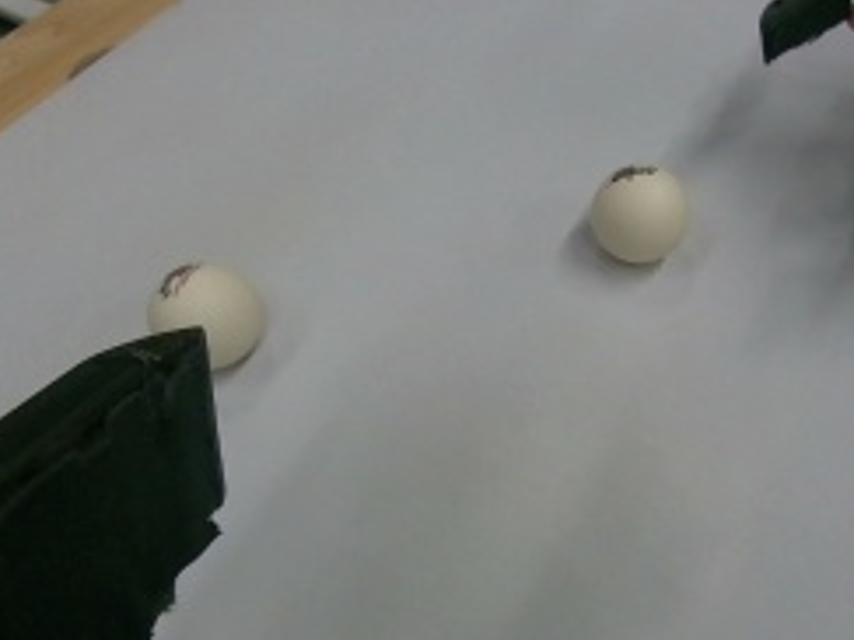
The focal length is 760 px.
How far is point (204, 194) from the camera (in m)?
0.351
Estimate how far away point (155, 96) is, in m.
0.391
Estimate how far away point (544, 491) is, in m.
0.267
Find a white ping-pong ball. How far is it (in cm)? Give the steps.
Pixel: (204, 299)
Edge pixels: (163, 283), (256, 340)
Apparent size = √((256 − 163)² + (340 − 283)²) = 109 px
True size ≈ 3.7 cm
Distance = focal length × true size ÷ apparent size = 760 × 3.7 ÷ 109 = 25.8 cm
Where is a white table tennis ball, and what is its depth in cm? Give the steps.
Pixel: (638, 218)
Edge pixels: (605, 248), (674, 179)
Apparent size = √((674 − 605)² + (248 − 179)²) = 98 px
True size ≈ 3.9 cm
Distance = focal length × true size ÷ apparent size = 760 × 3.9 ÷ 98 = 30.2 cm
